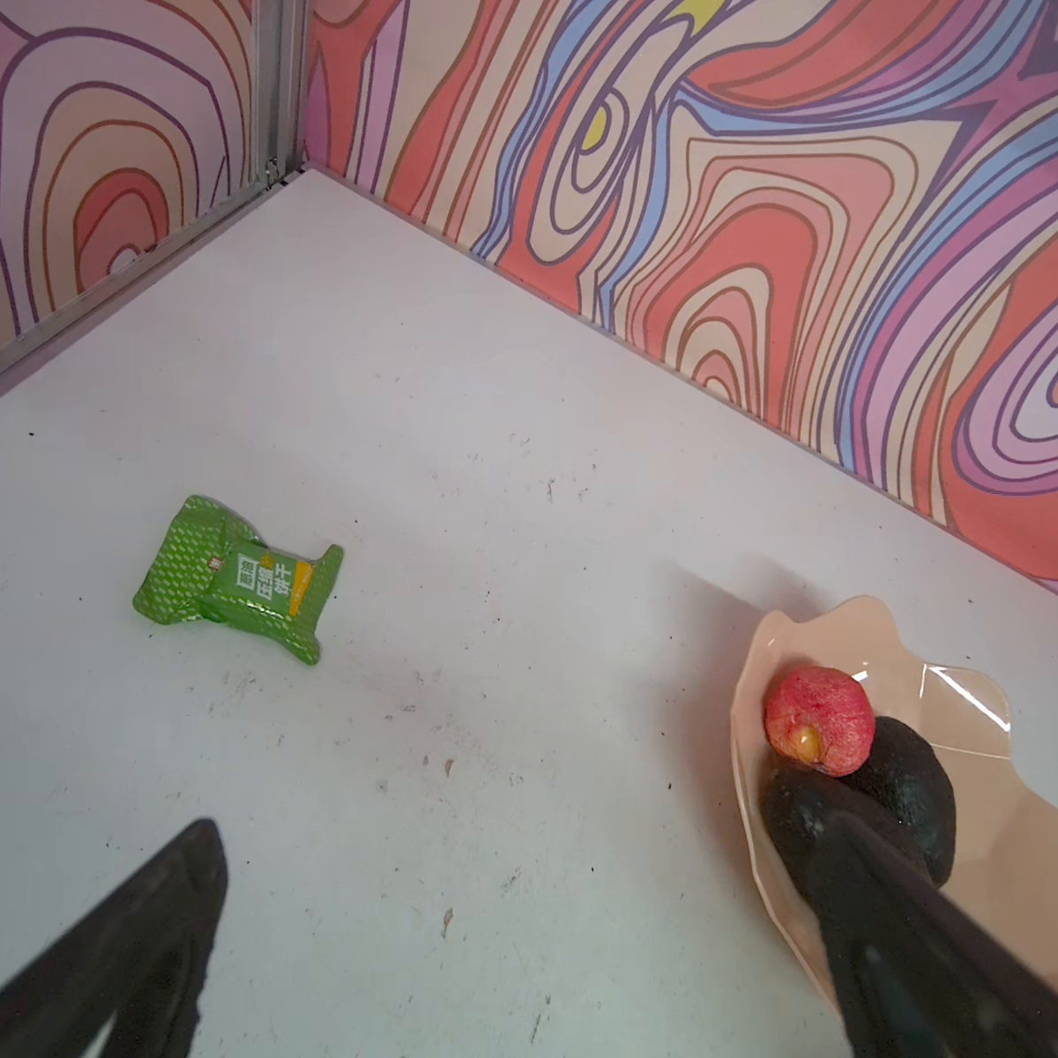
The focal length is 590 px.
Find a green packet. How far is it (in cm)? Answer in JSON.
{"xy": [223, 578], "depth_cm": 30.0}
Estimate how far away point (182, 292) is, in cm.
41.5
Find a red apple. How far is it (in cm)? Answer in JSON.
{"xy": [817, 703], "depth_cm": 35.0}
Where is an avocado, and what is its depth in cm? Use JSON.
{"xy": [905, 780], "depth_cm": 34.4}
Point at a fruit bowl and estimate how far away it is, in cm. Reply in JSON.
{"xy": [1029, 883], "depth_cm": 36.1}
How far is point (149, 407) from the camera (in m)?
0.36
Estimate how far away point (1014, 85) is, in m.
0.41
